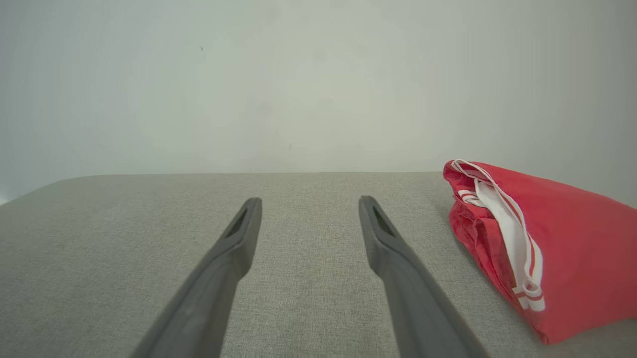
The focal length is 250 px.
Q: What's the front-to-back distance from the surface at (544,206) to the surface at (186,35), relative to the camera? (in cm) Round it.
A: 32 centimeters
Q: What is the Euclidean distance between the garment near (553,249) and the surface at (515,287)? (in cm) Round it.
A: 4 centimeters
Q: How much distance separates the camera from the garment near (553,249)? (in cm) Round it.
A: 19 centimeters
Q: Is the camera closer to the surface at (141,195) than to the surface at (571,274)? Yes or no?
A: no
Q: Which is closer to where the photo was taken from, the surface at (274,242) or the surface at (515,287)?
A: the surface at (515,287)
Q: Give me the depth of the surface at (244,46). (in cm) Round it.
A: 54 centimeters
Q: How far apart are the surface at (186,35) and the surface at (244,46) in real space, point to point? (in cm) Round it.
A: 14 centimeters
